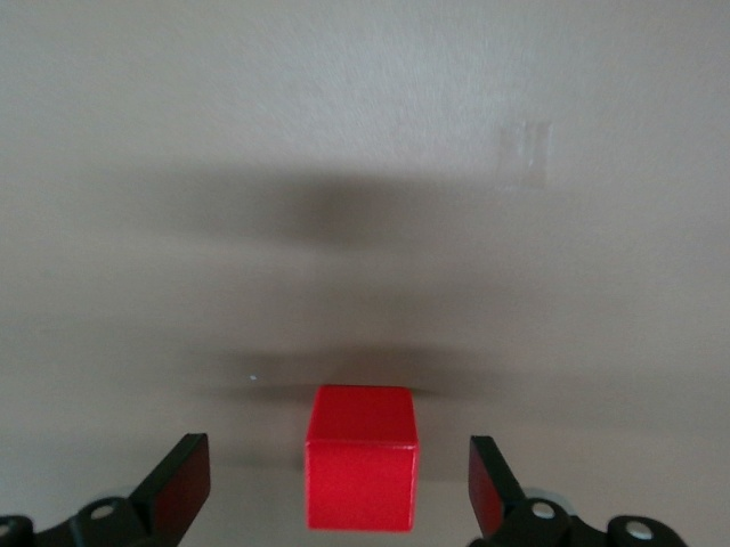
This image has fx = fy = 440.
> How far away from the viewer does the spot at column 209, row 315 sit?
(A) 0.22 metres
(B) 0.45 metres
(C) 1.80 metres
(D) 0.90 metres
A
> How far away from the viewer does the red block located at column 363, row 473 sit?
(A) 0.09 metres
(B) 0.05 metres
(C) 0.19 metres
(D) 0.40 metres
C
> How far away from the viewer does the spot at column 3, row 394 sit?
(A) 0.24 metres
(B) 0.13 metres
A
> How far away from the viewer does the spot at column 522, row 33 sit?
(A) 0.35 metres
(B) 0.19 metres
B
